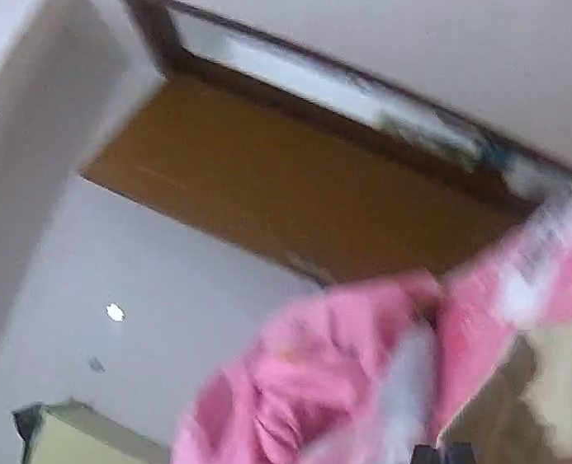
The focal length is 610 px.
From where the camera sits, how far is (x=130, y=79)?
3.27 metres

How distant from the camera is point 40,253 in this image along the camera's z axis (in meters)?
3.04

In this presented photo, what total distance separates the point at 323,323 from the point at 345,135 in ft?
6.64

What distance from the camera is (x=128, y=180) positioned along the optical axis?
2.80 metres

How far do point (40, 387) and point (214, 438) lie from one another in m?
2.07

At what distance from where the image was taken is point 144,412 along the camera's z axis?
2.77 m

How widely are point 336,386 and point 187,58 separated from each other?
7.871 ft

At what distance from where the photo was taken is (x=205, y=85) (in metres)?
3.14

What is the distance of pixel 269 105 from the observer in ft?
10.25

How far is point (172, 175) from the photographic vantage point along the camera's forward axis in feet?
9.30

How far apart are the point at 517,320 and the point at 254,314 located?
7.389ft

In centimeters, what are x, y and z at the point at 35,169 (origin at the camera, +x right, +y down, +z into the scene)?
(-137.6, -37.2, 315.5)

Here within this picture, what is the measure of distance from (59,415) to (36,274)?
2.604 ft

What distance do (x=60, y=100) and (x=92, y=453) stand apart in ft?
6.20

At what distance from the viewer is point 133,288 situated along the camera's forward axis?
2.93 m

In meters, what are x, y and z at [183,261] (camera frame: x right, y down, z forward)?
(-0.493, 0.131, 2.934)

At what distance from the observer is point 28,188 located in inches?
123.32

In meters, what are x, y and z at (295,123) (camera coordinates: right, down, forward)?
(0.037, -0.549, 3.092)
